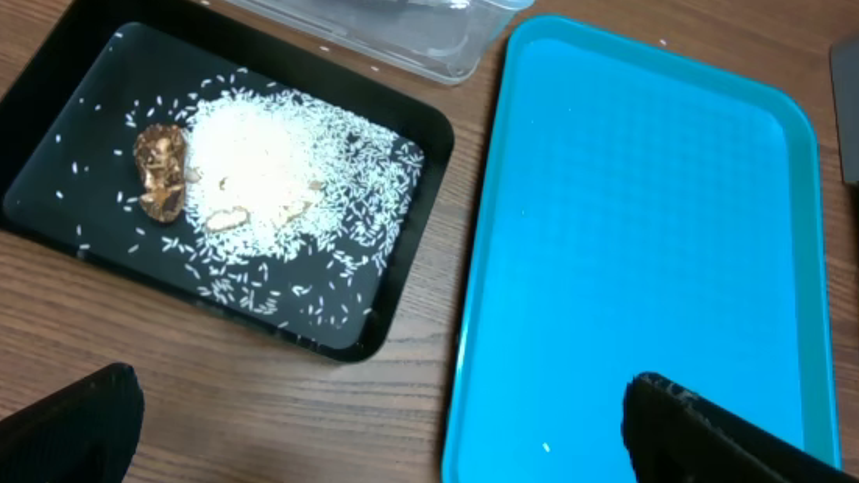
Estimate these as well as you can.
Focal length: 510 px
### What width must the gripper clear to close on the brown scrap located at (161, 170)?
2.8 centimetres.

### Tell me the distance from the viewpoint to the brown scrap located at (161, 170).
32.3 centimetres.

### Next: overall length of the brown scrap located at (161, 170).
6.4 centimetres.

